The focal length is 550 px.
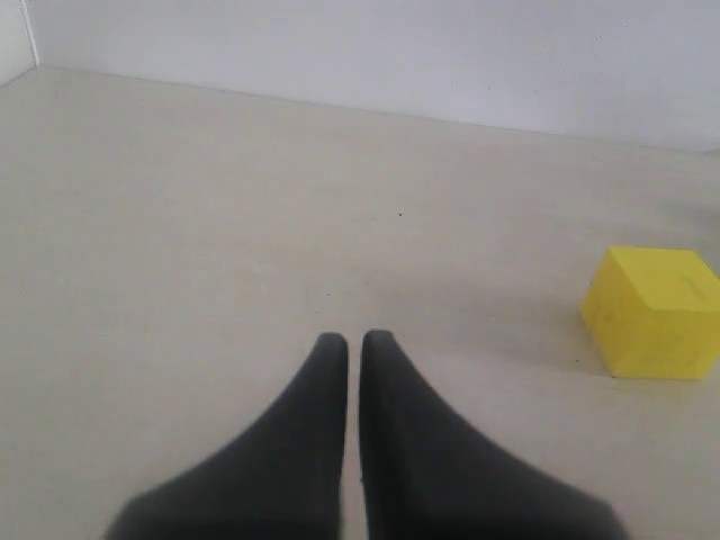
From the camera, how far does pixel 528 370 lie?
34.9 centimetres

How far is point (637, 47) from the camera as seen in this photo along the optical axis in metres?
0.570

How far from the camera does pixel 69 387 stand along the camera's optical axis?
314 millimetres

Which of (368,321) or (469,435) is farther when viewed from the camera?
(368,321)

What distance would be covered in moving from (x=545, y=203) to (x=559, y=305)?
0.146 meters

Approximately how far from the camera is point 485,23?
57.5 cm

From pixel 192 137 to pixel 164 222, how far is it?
155mm

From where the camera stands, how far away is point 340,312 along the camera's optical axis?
379 mm

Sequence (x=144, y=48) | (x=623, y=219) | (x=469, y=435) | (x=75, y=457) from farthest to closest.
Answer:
(x=144, y=48)
(x=623, y=219)
(x=75, y=457)
(x=469, y=435)

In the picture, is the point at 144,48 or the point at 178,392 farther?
the point at 144,48

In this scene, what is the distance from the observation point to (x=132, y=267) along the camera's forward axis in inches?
15.79

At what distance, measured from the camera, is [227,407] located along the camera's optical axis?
0.310 metres

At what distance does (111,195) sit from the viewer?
47.5 cm

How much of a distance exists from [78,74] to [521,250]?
1.870 feet

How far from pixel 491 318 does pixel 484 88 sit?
32.6cm

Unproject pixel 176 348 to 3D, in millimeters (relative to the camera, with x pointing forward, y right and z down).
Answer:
(342, -112, 64)

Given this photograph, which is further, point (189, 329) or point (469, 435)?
point (189, 329)

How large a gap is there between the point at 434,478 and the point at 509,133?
2.043ft

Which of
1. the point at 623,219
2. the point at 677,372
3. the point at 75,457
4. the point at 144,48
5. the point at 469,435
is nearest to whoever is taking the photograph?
the point at 469,435

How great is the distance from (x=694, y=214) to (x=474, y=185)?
20.6 cm

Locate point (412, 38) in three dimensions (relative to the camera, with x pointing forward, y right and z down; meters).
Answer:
(0.597, 0.058, -0.221)

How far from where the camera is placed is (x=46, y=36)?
26.44 inches

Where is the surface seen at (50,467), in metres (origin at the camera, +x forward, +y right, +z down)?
(0.275, -0.151, 0.109)
